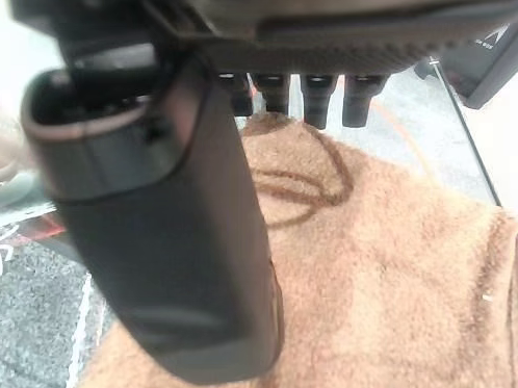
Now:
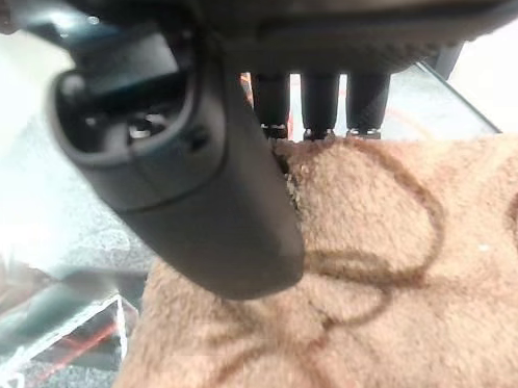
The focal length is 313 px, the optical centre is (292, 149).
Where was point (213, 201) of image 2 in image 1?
on the gripper
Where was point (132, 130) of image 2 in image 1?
moved
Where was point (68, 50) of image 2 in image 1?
moved
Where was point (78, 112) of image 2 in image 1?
on the gripper
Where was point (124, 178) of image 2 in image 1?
on the gripper
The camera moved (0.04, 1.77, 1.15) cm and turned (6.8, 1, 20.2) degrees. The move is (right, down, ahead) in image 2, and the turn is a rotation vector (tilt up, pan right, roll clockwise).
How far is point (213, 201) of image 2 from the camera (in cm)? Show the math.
In image 1: it moves with the camera, so can't triangulate
Depth by eye: about 5.8 cm
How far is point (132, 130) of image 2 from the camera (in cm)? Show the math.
In image 1: it moved, so can't triangulate
Depth by eye: about 5.0 cm
